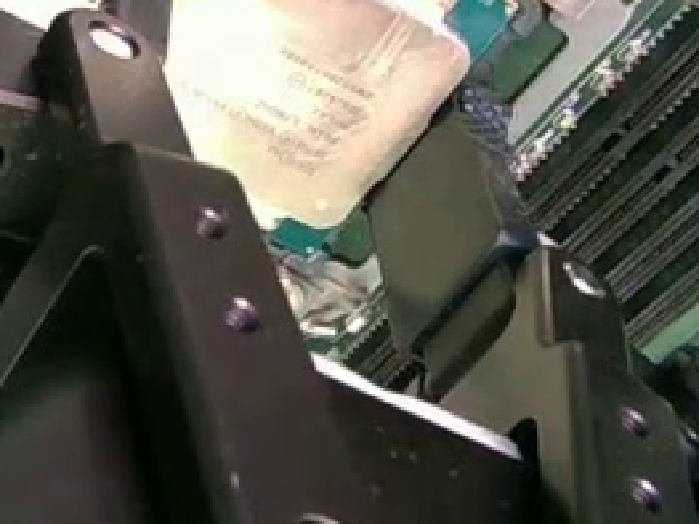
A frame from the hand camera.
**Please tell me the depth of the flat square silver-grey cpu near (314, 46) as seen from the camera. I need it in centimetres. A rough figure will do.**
The depth of the flat square silver-grey cpu near (314, 46) is 14 centimetres.

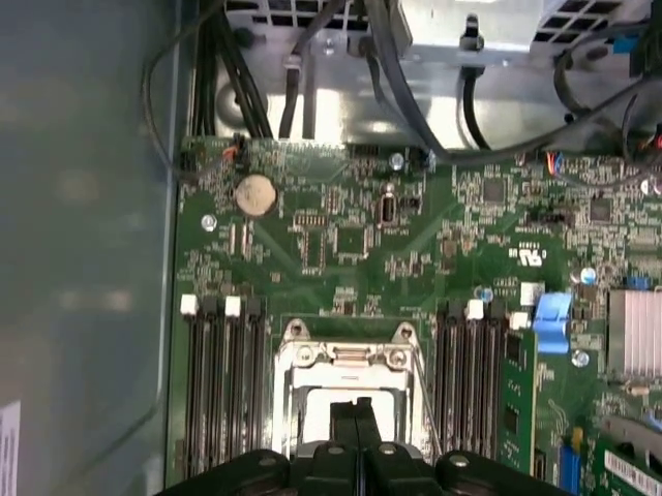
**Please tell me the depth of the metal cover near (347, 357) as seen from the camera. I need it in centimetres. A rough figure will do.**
The depth of the metal cover near (347, 357) is 20 centimetres.

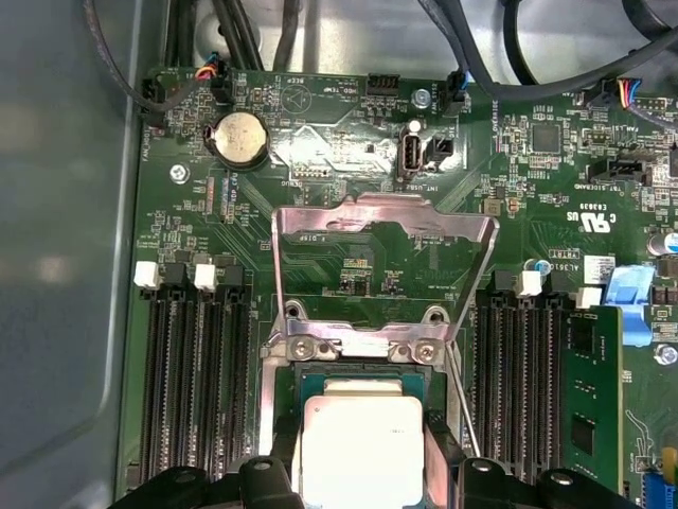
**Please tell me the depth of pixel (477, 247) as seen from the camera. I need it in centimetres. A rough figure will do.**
The depth of pixel (477, 247) is 17 centimetres.

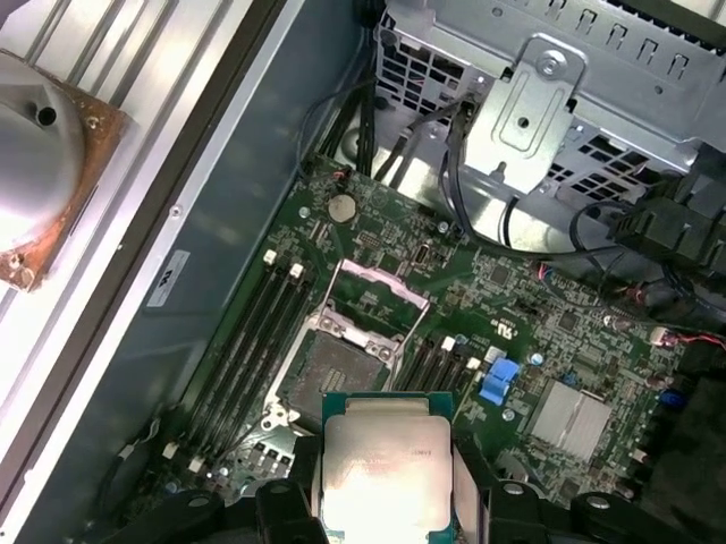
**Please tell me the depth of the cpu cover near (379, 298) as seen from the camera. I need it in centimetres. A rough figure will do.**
The depth of the cpu cover near (379, 298) is 32 centimetres.

